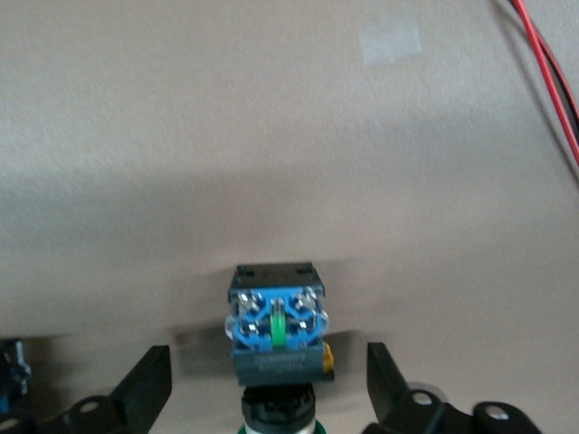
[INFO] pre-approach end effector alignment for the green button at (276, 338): 5 mm to the right, then 23 mm up
